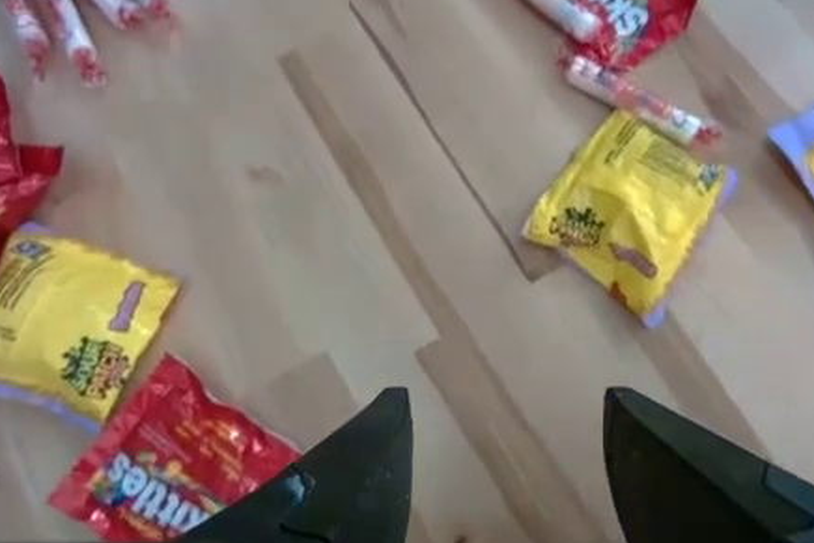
Which way the red packet at (x=161, y=450) moves to reach the yellow packet at (x=630, y=208), left or right in the image: right.
In image terms, the vertical direction the red packet at (x=161, y=450) must move to reach the yellow packet at (x=630, y=208) is up.
